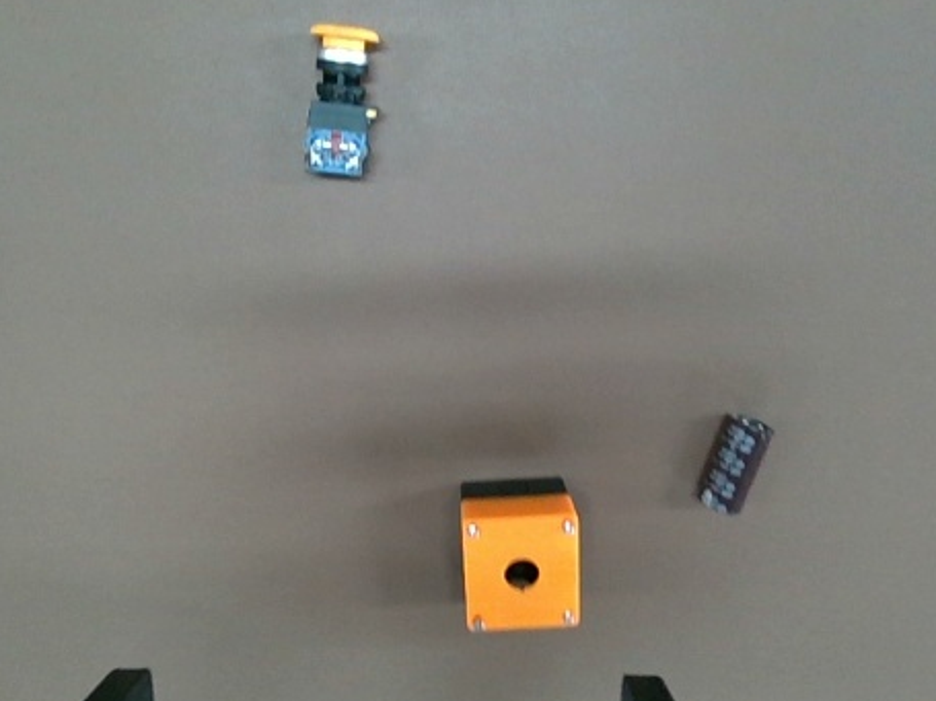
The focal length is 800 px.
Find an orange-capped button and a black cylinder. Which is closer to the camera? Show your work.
Orange-capped button: pixel (342, 103), depth ≈ 45.1 cm
Black cylinder: pixel (735, 465), depth ≈ 52.1 cm
Depths: 45.1 < 52.1
Answer: orange-capped button
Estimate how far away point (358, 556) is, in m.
0.568
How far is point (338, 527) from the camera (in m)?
0.561
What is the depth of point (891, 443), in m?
0.545
